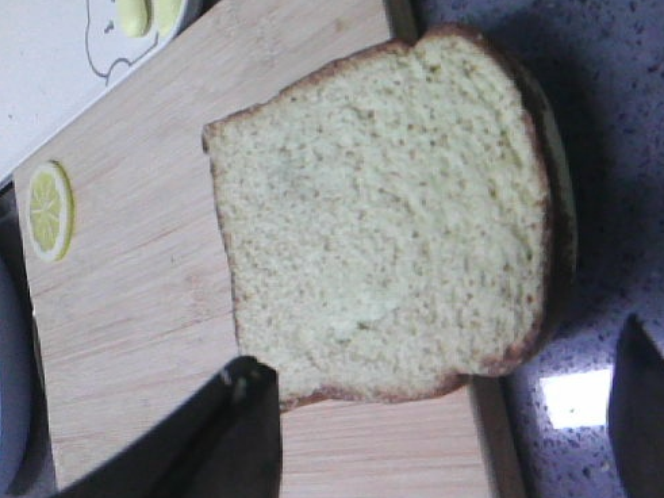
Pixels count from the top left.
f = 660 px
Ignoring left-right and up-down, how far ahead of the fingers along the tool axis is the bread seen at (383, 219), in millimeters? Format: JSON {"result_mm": 96}
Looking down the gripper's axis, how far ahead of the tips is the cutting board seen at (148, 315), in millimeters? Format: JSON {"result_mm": 196}
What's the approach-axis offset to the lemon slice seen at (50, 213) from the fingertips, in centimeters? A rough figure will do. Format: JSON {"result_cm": 27}
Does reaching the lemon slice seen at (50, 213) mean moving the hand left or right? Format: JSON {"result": "left"}
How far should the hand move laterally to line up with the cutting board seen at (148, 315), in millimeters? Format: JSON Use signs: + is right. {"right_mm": -143}
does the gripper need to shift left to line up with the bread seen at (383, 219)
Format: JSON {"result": true}
